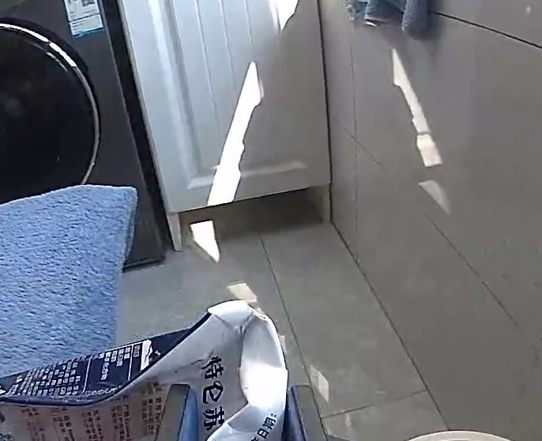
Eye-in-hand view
Prompt: Taking the blue-white carton at (121, 405) as the reference, how far behind it is the spot at pixel (311, 49) in depth?
A: 460.7 cm
B: 154.7 cm
C: 89.6 cm
D: 267.0 cm
Response: C

Prompt: Taking the spot at pixel (1, 301) as the reference, how far behind it is the spot at pixel (251, 13) in depth?
A: 60.7 cm
B: 38.9 cm
Response: A

Prompt: Taking the spot at pixel (121, 427) as the reference, how far behind it is the spot at pixel (248, 238) in depth?
A: 112.1 cm
B: 944.0 cm
C: 228.0 cm
D: 464.0 cm
Response: A

Prompt: Taking the spot at pixel (109, 434) as the reference, how far behind it is the spot at pixel (250, 216) in depth?
A: 78.1 cm
B: 121.0 cm
Response: B

Prompt: What's the straight distance from the spot at pixel (1, 301) over to the blue-white carton at (121, 405)?
A: 42.0 cm
B: 90.2 cm
C: 28.7 cm
D: 61.6 cm
Response: C

Prompt: What is the direct line distance between the spot at pixel (250, 216) and the spot at pixel (311, 49)?
A: 33.7 cm
B: 50.6 cm
Response: B

